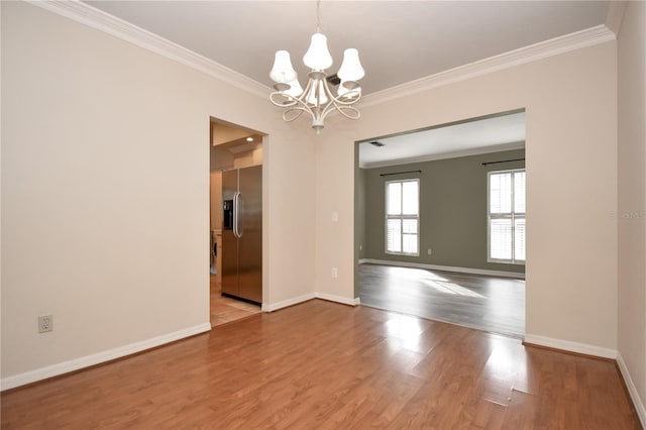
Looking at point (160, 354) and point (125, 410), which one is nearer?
point (125, 410)

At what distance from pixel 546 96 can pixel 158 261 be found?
12.6 ft

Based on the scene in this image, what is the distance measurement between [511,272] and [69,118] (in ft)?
24.2

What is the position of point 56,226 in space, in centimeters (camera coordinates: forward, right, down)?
(215, -192, 8)

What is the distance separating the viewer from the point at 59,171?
217cm

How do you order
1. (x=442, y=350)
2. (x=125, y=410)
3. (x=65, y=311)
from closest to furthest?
(x=125, y=410)
(x=65, y=311)
(x=442, y=350)

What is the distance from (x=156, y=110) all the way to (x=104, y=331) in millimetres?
1911

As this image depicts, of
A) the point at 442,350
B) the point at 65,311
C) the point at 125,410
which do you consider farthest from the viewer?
the point at 442,350

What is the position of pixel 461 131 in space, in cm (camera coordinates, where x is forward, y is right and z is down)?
(541, 251, -151)

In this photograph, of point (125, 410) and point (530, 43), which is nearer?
point (125, 410)

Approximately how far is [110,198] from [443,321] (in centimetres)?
346

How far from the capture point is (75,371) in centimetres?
220

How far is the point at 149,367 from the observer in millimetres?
2285

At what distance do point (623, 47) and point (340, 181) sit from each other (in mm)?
2876

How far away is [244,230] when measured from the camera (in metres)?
4.03

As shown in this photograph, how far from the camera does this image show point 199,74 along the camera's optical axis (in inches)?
119

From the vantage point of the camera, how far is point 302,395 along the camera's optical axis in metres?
1.93

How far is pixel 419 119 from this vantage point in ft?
11.5

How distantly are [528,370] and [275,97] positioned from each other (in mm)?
3680

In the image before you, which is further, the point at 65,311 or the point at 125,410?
the point at 65,311

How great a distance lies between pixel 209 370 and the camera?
7.34ft

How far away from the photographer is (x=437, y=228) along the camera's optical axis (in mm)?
7312

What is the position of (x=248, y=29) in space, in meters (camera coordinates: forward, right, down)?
(2.54, -0.63, -1.58)
